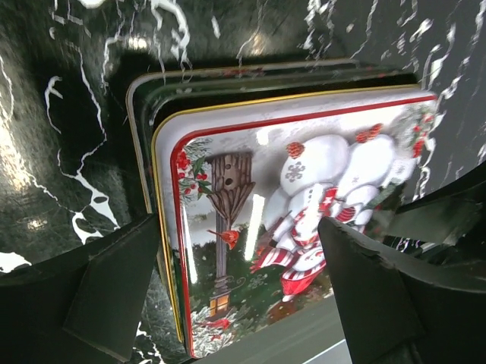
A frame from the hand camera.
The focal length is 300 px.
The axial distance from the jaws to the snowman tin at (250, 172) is 0.9 cm.
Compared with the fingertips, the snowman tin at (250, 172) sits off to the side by 0.5 cm right.
